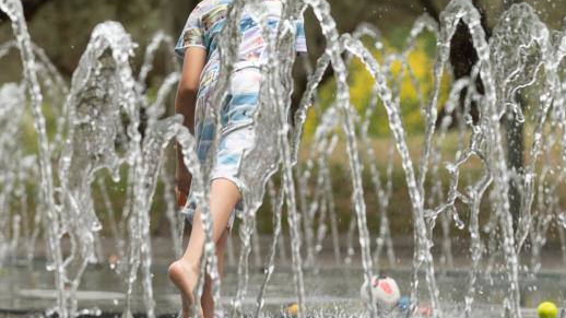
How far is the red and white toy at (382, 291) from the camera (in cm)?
1191.4
